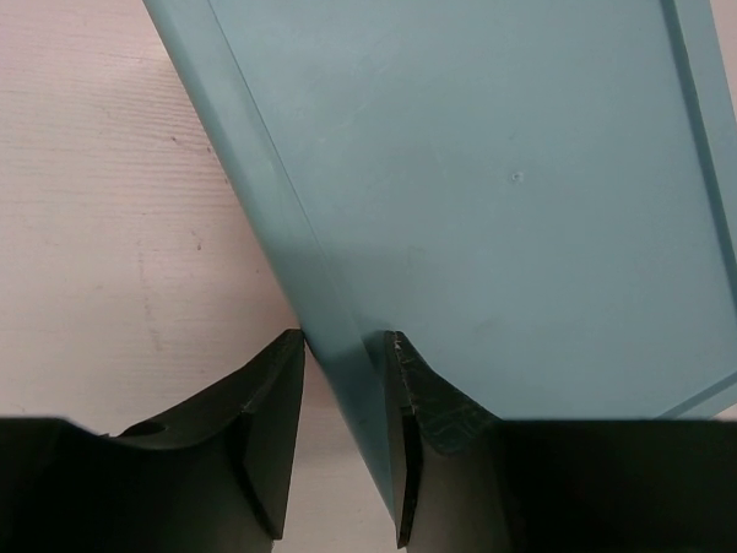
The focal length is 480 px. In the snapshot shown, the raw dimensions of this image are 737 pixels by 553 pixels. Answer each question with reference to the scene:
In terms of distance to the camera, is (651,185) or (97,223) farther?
(97,223)

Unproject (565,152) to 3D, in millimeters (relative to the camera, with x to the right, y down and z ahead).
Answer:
(62, -39, 153)

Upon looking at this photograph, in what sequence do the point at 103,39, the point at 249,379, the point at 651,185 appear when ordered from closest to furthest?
the point at 249,379
the point at 651,185
the point at 103,39

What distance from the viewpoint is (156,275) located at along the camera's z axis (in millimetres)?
268

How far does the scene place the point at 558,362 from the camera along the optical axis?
163mm

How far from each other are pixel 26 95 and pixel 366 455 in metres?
0.247

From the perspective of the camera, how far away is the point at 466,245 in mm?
150

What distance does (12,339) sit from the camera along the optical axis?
256mm

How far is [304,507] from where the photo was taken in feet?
1.006

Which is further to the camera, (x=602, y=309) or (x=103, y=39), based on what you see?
(x=103, y=39)

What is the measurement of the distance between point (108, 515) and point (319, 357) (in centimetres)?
10.3

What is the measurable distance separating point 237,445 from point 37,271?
243mm

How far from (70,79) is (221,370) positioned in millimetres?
176

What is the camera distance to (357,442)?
0.153 meters

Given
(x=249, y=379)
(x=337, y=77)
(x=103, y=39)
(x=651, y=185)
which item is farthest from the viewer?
(x=103, y=39)

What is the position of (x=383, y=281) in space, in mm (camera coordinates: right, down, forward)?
(4, 2, 146)

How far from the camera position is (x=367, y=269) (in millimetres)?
144

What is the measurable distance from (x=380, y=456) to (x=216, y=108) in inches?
4.50

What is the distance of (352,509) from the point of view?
1.032 ft

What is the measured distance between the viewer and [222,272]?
27.6 centimetres

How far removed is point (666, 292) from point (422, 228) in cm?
9.3

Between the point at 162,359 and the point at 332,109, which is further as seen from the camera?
the point at 162,359

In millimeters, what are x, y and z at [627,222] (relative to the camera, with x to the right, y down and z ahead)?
(86, -18, 161)
